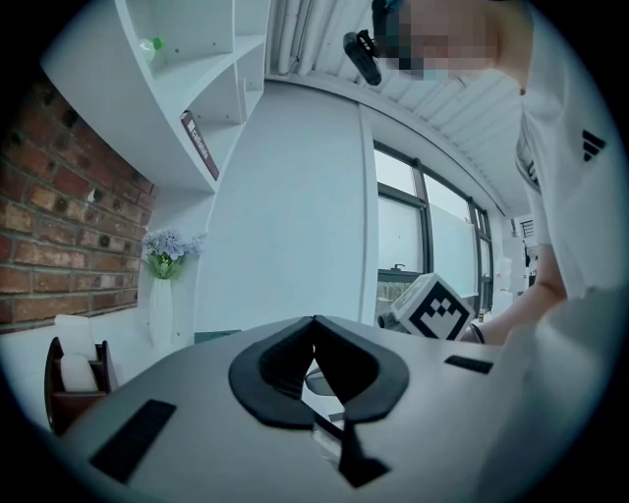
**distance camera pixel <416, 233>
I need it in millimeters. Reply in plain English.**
Depth: 1403 millimeters.

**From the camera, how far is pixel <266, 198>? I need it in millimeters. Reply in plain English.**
Approximately 782 millimeters.

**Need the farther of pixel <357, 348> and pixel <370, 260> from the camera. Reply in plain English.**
The more distant is pixel <370, 260>.

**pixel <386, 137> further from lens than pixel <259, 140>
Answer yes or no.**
Yes.

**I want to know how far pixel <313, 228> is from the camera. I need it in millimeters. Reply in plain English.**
Depth: 820 millimeters.

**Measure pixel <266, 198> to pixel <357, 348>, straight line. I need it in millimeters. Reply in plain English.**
Around 832 millimeters.

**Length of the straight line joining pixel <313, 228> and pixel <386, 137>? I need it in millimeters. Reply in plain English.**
About 1603 millimeters, straight-line.

